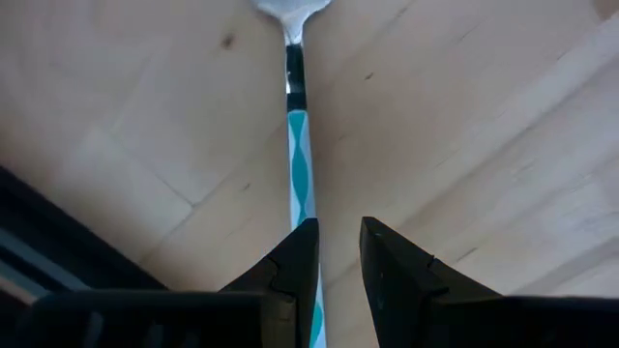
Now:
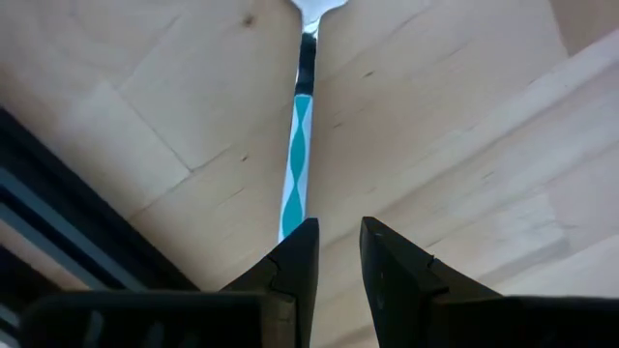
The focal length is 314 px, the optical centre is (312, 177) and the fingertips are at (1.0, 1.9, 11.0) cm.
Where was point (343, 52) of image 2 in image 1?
[335, 57]
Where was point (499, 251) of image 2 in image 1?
[548, 254]
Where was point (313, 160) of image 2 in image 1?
[319, 179]
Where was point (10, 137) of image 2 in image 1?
[9, 195]
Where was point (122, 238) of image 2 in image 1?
[132, 284]
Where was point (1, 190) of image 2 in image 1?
[1, 249]
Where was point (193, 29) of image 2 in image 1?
[174, 59]
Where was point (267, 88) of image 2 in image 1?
[258, 108]
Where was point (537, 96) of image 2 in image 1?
[567, 73]
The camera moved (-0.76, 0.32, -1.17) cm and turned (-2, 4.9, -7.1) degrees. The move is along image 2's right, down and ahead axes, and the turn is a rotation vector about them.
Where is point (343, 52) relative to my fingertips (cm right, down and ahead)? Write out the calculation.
Same point in image 1: (335, 57)
Lens distortion: small
Without the rotation = (335, 57) rotated by (2, -4.9, 7.1) degrees = (324, 47)
Parallax in x = 324 - 343 = -19 px
Pixels from centre = 324 - 312 = 12 px
Depth = (focal length * move right - pixels from centre * move ahead) / parallax = (314 * (-0.76) - 12 * (-1.17)) / (-19) = (-238.64 - (-14.04)) / (-19) = -224.6 / (-19) = 11.8 cm
Right of the camera = (x - centre x) * depth / focal length = (343 - 312) * 11.8 / 314 = 1.2 cm
Down from the camera = (y - centre y) * depth / focal length = (52 - 177) * 11.8 / 314 = -4.7 cm
From the fingertips = (right, down, depth) - fingertips = (1.2, -4.7, 11.8) - (1.0, 1.9, 11.0) = (0.2, -6.6, 0.8) cm
Is that point where the fingertips would close? no
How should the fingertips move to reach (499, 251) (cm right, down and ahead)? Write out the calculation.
Same point in image 1: (548, 254)
Lens distortion: small
Without the rotation = (548, 254) rotated by (2, -4.9, 7.1) degrees = (497, 264)
Parallax in y = 264 - 251 = 13 px
Pixels from centre = 264 - 177 = 87 px
Depth = (focal length * move down - pixels from centre * move ahead) / parallax = (314 * 0.32 - 87 * (-1.17)) / 13 = (100.48 - (-101.79)) / 13 = 202.27 / 13 = 15.6 cm
Right of the camera = (x - centre x) * depth / focal length = (499 - 312) * 15.6 / 314 = 9.3 cm
Down from the camera = (y - centre y) * depth / focal length = (251 - 177) * 15.6 / 314 = 3.7 cm
From the fingertips = (right, down, depth) - fingertips = (9.3, 3.7, 15.6) - (1.0, 1.9, 11.0) = (8.3, 1.8, 4.6) cm
Is that point where the fingertips would close? no
